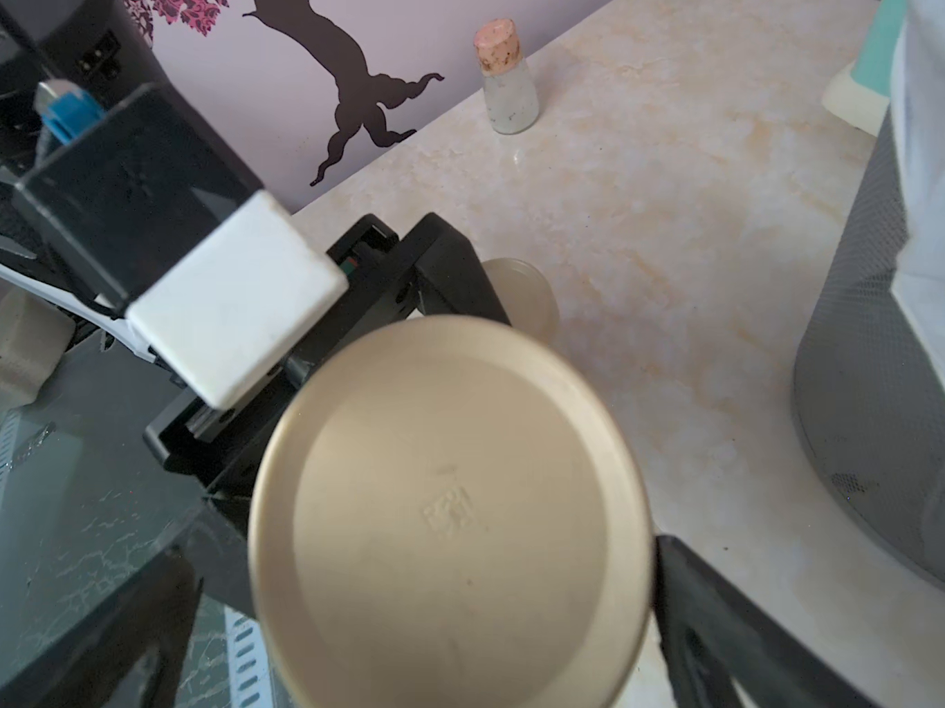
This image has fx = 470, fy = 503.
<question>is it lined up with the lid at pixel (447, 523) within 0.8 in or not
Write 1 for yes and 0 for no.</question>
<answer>1</answer>
